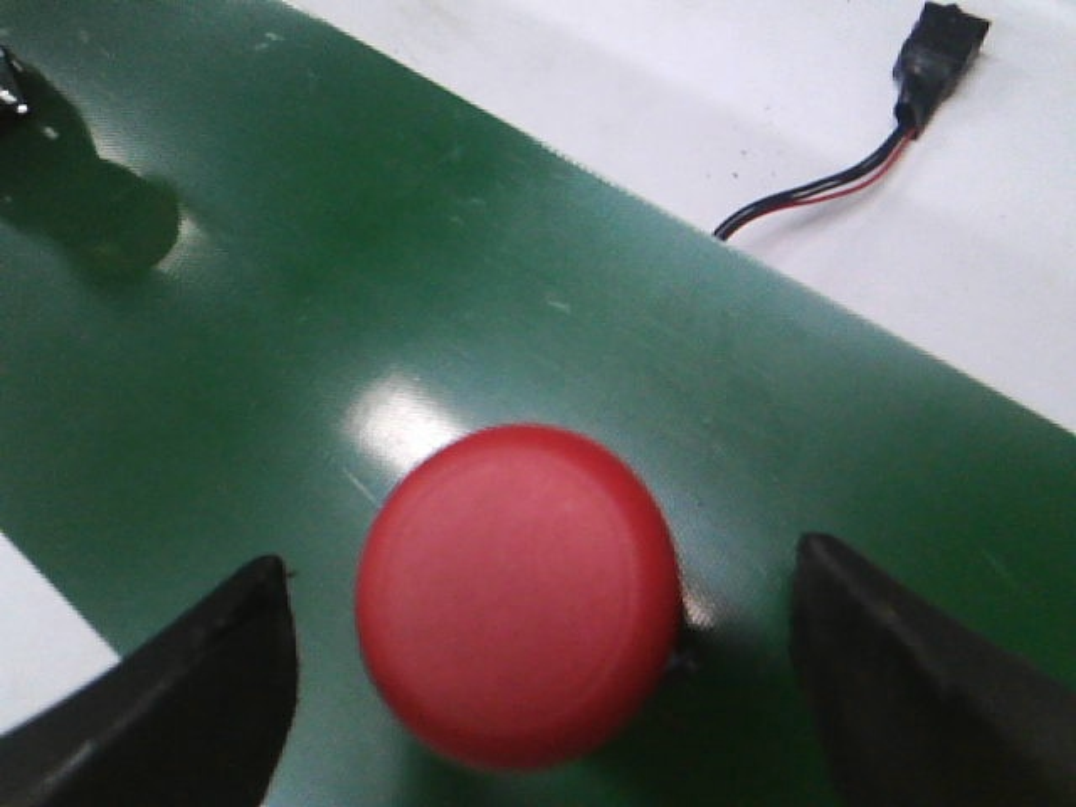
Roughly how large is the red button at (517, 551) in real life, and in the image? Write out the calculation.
Real size ≈ 3.8 cm
Edges: (517, 426), (517, 767)
Size in pixels = 767 - 426 = 341 px
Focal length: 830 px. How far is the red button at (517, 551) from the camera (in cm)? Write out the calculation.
Depth = focal length × real size / size in pixels = 830 × 3.8 / 341 = 9.2 cm
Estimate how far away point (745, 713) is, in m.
0.151
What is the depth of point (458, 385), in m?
0.181
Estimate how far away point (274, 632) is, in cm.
10.6
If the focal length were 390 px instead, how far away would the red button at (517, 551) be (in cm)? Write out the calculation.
Depth = focal length × real size / size in pixels = 390 × 3.8 / 341 = 4.3 cm
